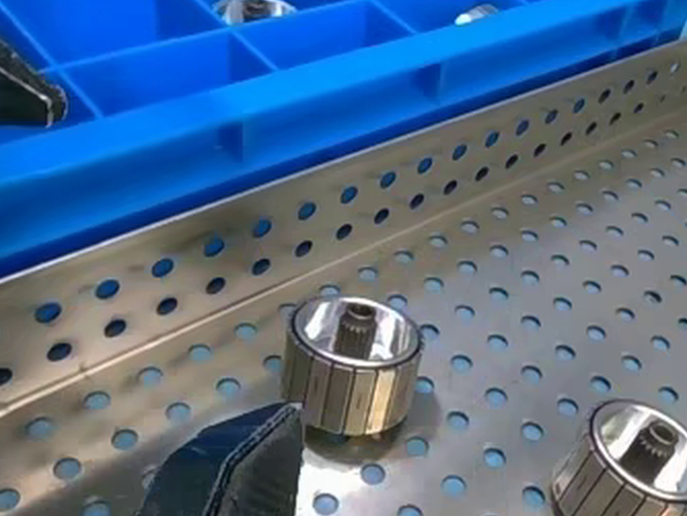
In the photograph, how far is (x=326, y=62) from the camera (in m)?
0.241

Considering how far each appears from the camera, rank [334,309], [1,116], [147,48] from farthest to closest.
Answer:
[147,48]
[334,309]
[1,116]

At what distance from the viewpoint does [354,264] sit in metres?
0.263

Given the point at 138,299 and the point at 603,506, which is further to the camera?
the point at 138,299

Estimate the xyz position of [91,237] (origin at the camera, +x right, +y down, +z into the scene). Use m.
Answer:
(-0.062, -0.005, 0.209)

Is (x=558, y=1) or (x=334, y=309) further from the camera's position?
(x=558, y=1)

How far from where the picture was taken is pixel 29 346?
8.09 inches

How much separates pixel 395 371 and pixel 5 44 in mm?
111

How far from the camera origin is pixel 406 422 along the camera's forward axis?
221mm

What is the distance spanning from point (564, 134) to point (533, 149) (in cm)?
1.6

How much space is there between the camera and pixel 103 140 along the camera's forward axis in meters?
0.202

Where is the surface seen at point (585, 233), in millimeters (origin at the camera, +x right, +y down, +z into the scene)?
(87, -9, 288)

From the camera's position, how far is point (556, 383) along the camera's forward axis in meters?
0.236

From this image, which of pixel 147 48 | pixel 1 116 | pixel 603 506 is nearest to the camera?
pixel 1 116

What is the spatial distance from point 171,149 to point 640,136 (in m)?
0.212

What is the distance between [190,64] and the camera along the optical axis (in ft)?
0.906

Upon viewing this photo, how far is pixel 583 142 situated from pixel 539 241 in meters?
0.060

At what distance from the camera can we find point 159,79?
272mm

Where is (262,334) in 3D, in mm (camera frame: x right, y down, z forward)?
(-23, 22, 238)

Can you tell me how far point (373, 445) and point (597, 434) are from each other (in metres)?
0.059

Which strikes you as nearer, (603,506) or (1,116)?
(1,116)

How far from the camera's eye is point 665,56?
12.56 inches

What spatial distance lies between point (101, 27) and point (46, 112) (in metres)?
0.191
